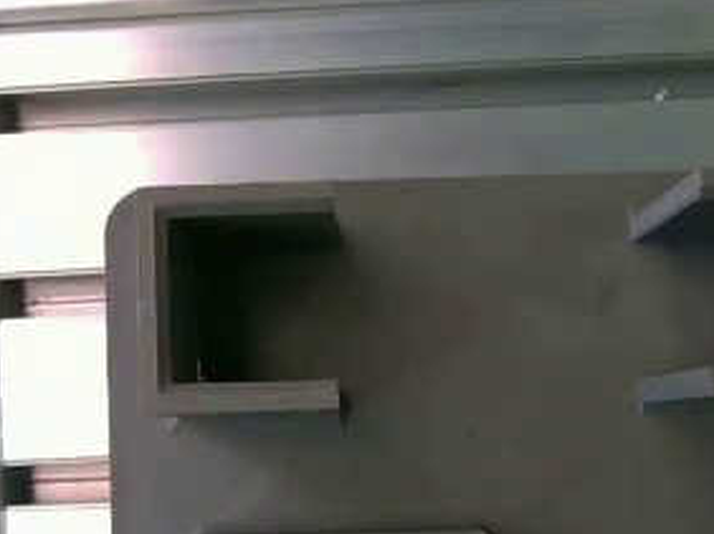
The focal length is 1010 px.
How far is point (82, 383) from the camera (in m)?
0.211
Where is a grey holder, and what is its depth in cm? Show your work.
Position in the image: (203, 236)
Endpoints: (237, 187), (241, 410)
Apparent size = sqrt((241 - 237)^2 + (410 - 187)^2) = 223 px
Physical size ≈ 3.7 cm
Distance from the camera = focal length * physical size / apparent size = 1010 * 3.7 / 223 = 16.8 cm
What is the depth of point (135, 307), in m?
0.205
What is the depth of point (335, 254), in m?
0.204
